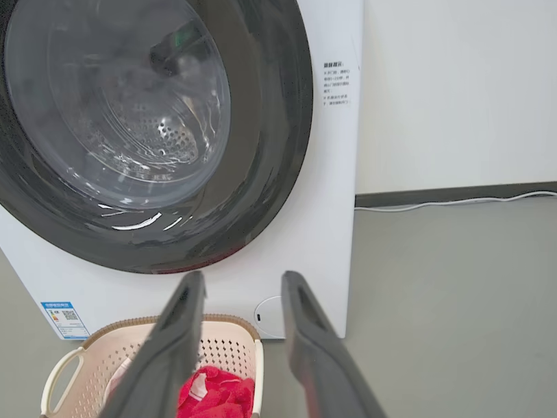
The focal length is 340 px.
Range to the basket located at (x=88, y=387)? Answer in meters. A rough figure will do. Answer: 0.50 meters
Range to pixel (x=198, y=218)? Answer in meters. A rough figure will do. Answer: 0.50 meters
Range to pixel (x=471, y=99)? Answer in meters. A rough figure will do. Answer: 1.03 meters
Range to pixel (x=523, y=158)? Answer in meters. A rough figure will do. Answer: 1.11 meters
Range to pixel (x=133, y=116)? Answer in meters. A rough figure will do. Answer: 0.50 meters
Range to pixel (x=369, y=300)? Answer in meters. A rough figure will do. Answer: 0.74 meters
